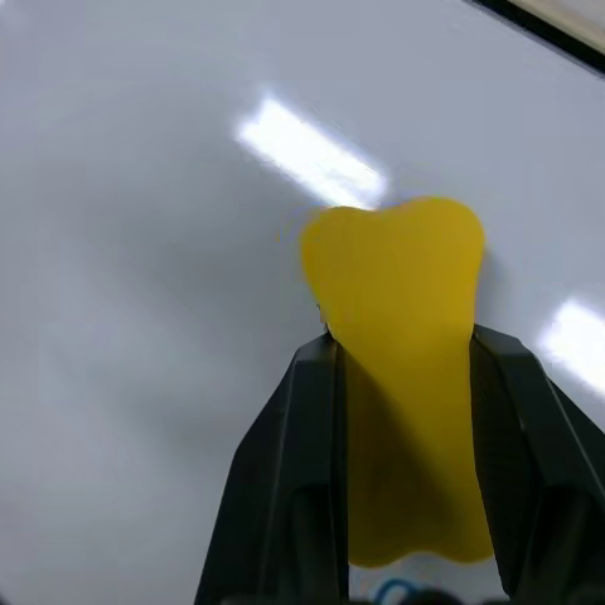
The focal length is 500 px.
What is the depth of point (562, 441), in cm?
6.6
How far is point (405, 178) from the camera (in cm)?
11.8
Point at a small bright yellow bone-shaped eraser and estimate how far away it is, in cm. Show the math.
Location: (392, 271)
Edge pixels: (391, 208), (406, 553)
Size in the image = sqrt((406 - 391)^2 + (553 - 208)^2) = 345 px
Physical size: about 6.4 cm
Depth = focal length * physical size / size in the image = 500 * 6.4 / 345 = 9.3 cm
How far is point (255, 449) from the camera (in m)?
0.07
